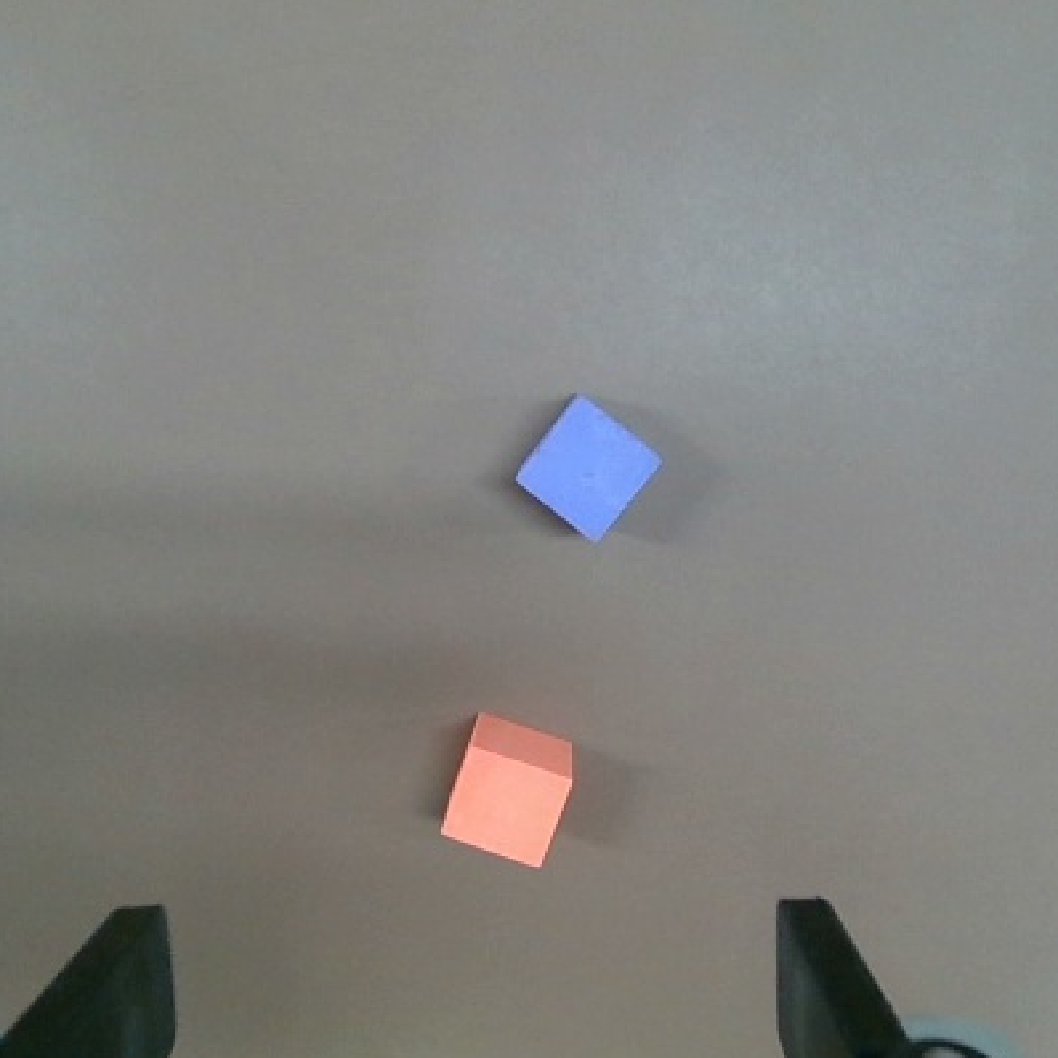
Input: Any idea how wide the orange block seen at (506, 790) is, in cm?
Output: Probably around 6.7 cm.
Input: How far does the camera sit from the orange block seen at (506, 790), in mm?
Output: The camera is 601 mm from the orange block seen at (506, 790).
